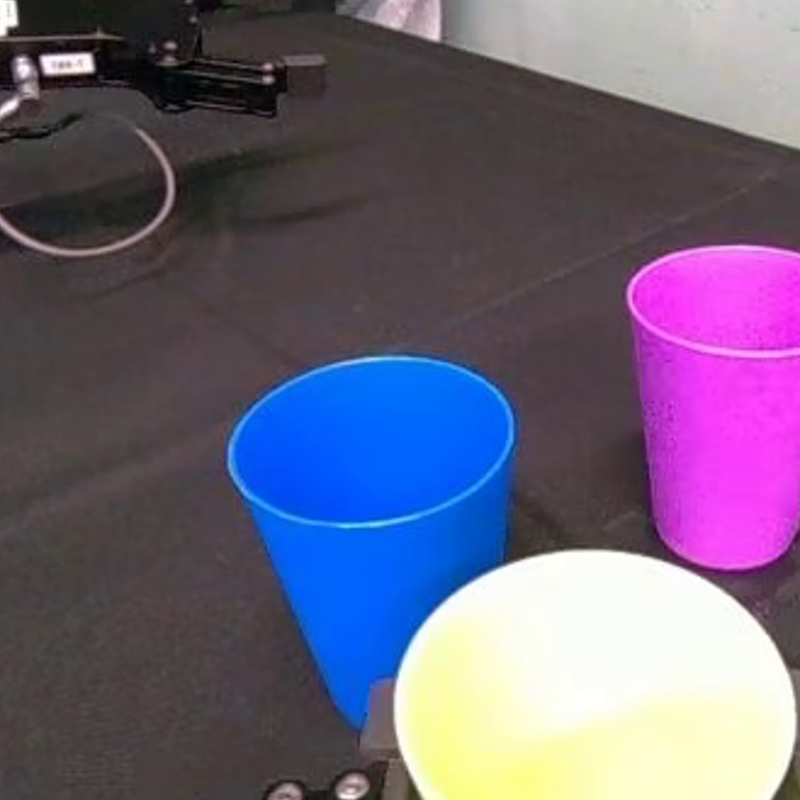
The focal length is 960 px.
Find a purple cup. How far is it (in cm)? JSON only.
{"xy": [745, 329], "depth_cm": 30.2}
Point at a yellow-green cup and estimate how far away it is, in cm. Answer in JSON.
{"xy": [599, 706], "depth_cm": 18.3}
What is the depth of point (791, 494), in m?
0.272
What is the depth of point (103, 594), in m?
0.289
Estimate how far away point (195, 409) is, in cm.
36.9
